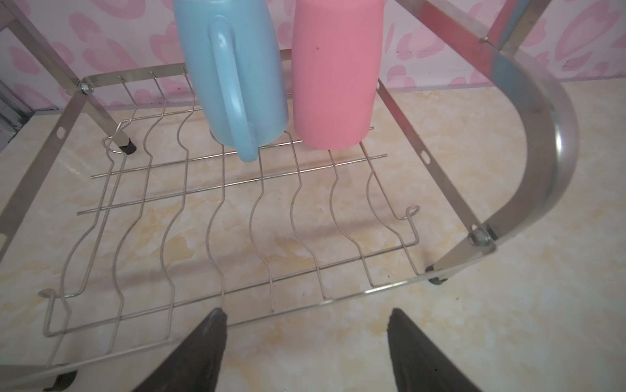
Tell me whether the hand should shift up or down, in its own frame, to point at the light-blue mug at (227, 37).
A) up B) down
A

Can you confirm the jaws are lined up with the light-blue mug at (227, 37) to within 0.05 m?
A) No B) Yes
A

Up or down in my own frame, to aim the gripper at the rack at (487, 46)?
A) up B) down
A

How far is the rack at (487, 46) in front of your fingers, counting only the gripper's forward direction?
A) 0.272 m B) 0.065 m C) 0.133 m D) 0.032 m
B

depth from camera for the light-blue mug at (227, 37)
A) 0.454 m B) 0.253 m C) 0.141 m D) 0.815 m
C

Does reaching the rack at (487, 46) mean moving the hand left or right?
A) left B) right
B

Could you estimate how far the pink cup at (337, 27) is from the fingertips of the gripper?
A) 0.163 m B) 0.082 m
A

